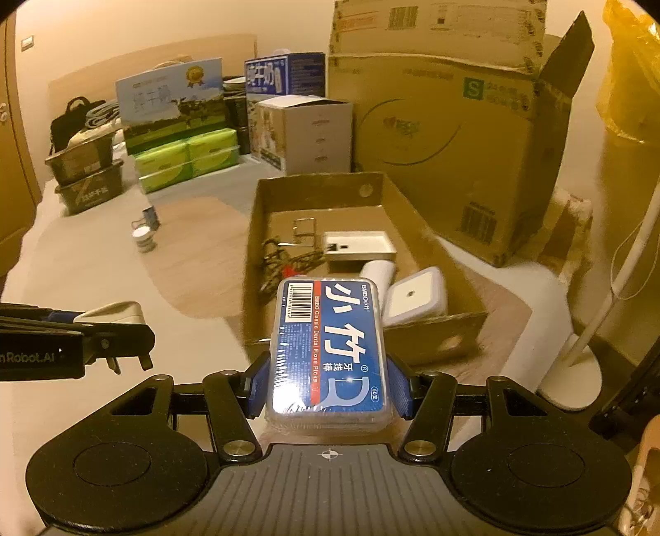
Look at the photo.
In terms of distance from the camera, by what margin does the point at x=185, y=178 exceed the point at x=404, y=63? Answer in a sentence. The point at x=185, y=178 is 30 cm farther back.
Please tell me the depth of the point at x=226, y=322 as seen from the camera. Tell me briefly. 32 cm from the camera.
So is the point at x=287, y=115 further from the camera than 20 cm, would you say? yes
